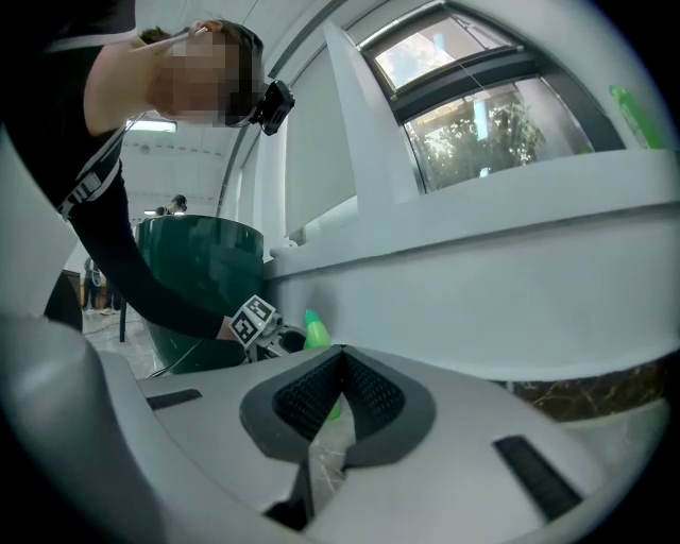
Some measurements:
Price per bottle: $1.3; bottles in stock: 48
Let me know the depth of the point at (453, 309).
Depth: 24.3 centimeters.
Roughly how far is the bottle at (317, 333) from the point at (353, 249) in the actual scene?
Roughly 20.7 centimeters.
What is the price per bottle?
The price per bottle is $1.3.
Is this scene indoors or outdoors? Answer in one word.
Indoors
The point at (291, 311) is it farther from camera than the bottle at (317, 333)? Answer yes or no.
yes
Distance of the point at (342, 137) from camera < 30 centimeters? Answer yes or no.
no
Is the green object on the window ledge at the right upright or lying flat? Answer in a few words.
Upright, leaning at a tilt in view
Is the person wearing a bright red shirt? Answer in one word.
No
